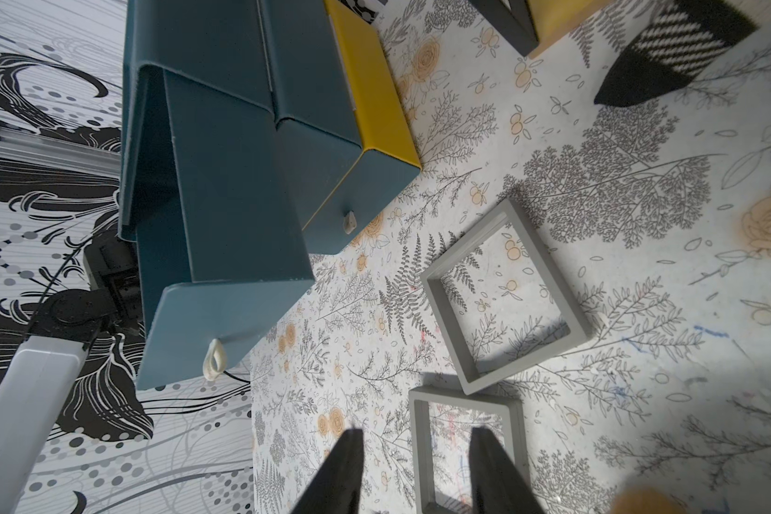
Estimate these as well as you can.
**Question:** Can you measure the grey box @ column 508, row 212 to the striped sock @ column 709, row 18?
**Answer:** Around 13.5 cm, point to point.

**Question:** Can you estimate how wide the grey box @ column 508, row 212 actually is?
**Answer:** Looks like 11.0 cm.

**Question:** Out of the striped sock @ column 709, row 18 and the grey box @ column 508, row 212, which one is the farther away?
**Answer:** My answer is the grey box.

